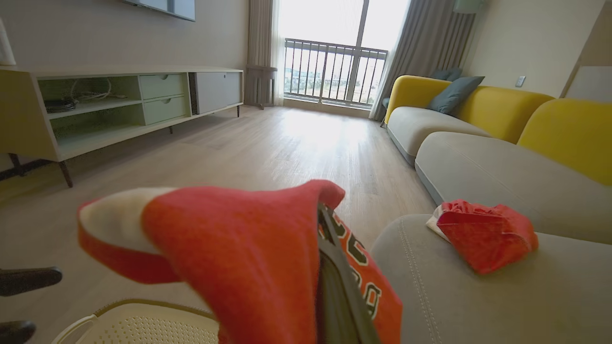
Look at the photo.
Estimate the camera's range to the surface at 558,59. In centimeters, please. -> 163.2 cm.
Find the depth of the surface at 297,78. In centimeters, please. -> 386.9 cm.
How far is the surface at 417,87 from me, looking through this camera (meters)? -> 2.577 m.
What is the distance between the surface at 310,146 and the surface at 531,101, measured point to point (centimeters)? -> 153.4 cm.
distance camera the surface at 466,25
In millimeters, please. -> 3004 mm.
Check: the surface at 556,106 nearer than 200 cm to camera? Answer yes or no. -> Yes.
